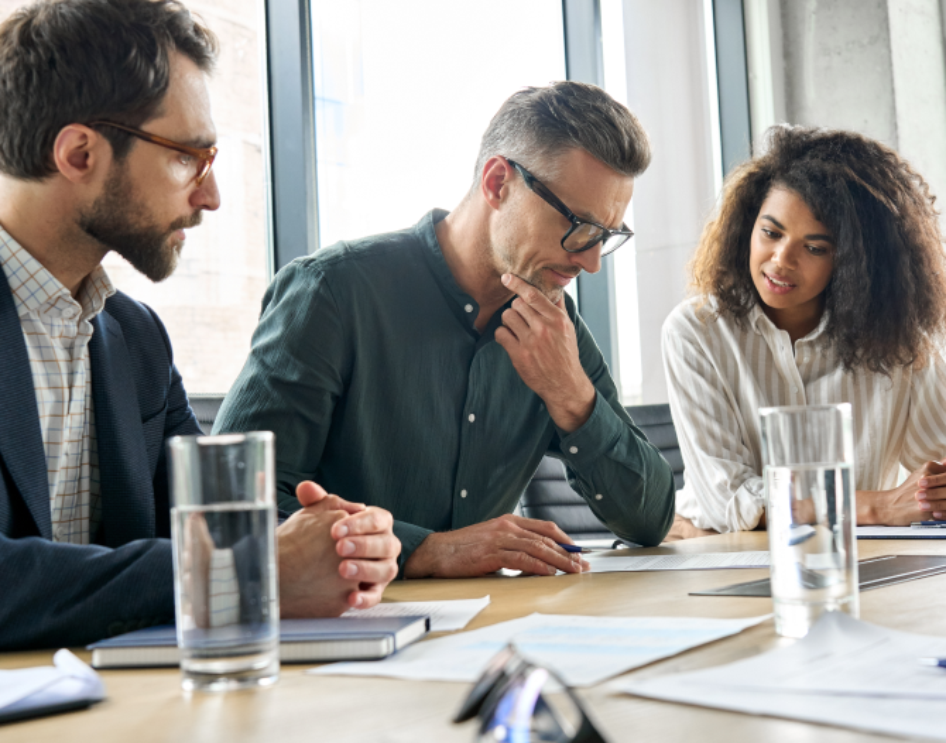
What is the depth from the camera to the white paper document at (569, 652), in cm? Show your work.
Opposite edges: (314, 672), (767, 618)
Actual span across the line of sight ≈ 36.8 cm
Span in pixels = sqrt((767 - 314)^2 + (672 - 618)^2) = 456 px
Focal length ≈ 970 px
Distance from the camera = focal length * actual span / span in pixels = 970 * 36.8 / 456 = 78.3 cm
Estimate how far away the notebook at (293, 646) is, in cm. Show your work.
Opposite edges: (87, 648), (425, 633)
Actual span across the line of sight ≈ 27.1 cm
Span in pixels = sqrt((425 - 87)^2 + (648 - 633)^2) = 338 px
Distance from the camera = focal length * actual span / span in pixels = 970 * 27.1 / 338 = 77.8 cm
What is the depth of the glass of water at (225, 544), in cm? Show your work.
Opposite edges: (220, 435), (228, 688)
Actual span across the line of sight ≈ 17.8 cm
Span in pixels = sqrt((228 - 220)^2 + (688 - 435)^2) = 253 px
Distance from the camera = focal length * actual span / span in pixels = 970 * 17.8 / 253 = 68.2 cm
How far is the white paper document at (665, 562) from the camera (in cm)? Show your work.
Opposite edges: (589, 563), (769, 558)
Actual span across the line of sight ≈ 26.2 cm
Span in pixels = sqrt((769 - 589)^2 + (563 - 558)^2) = 180 px
Distance from the camera = focal length * actual span / span in pixels = 970 * 26.2 / 180 = 141.2 cm
